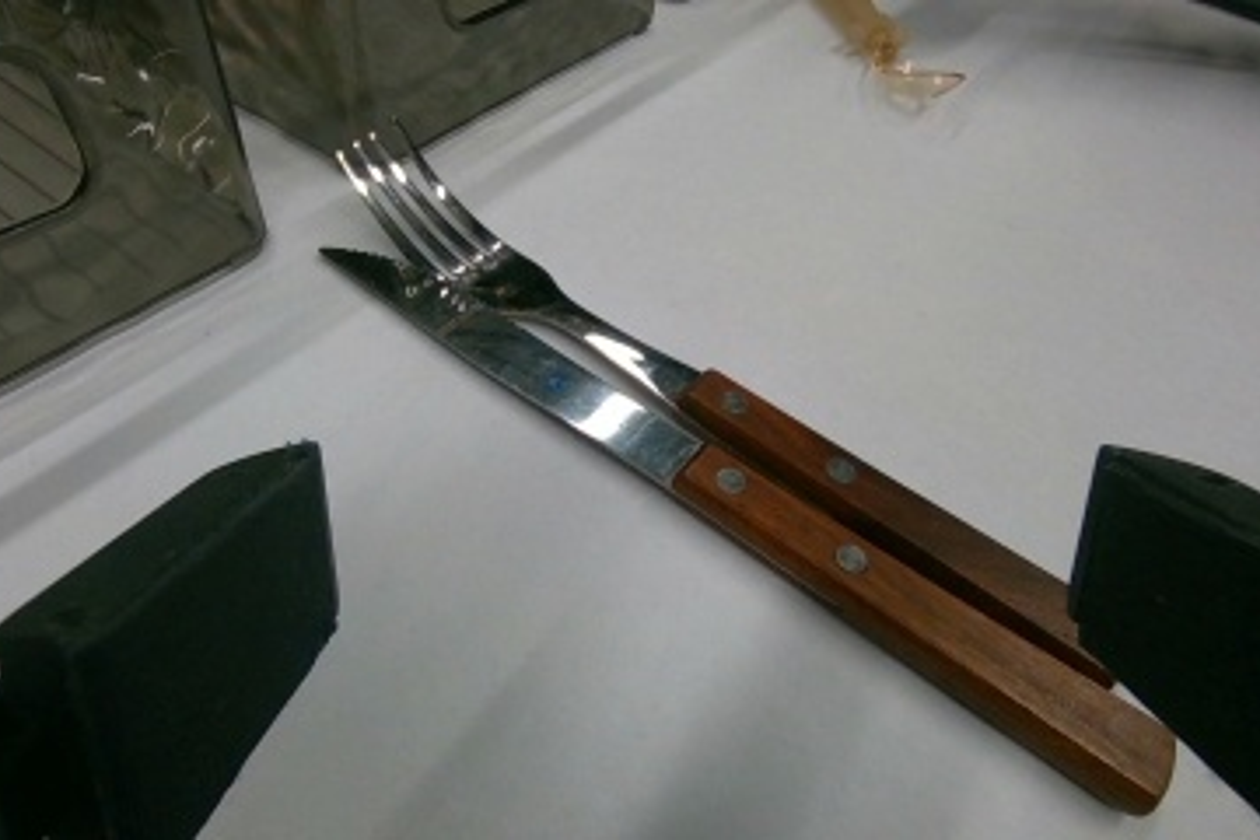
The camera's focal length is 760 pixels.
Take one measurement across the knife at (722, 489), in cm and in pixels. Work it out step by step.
Actual size ≈ 19.7 cm
Edges: (367, 253), (1168, 787)
Size in the image = √((1168 − 367)² + (787 − 253)²) = 963 px
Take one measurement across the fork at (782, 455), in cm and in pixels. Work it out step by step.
Actual size ≈ 21.6 cm
Edges: (346, 152), (1110, 683)
Size in the image = √((1110 − 346)² + (683 − 152)²) = 930 px
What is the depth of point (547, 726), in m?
0.128
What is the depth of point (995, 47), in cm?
32.9
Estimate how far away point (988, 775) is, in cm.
13.3
